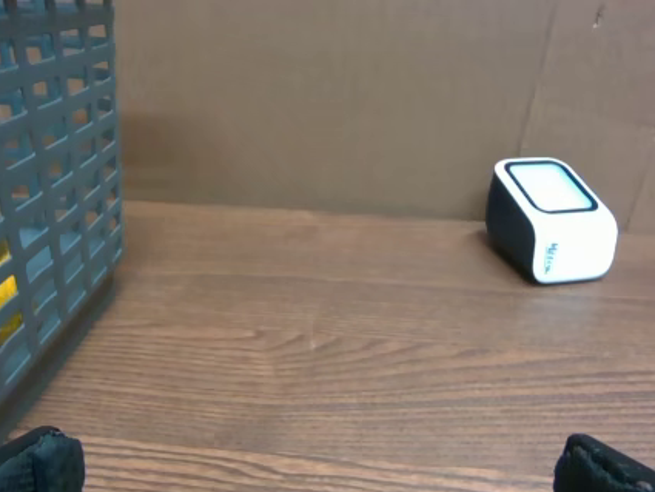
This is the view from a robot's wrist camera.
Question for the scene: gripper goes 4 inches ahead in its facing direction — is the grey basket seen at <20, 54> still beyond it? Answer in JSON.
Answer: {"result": true}
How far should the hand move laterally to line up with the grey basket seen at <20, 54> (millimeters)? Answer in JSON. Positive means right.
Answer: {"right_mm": -147}
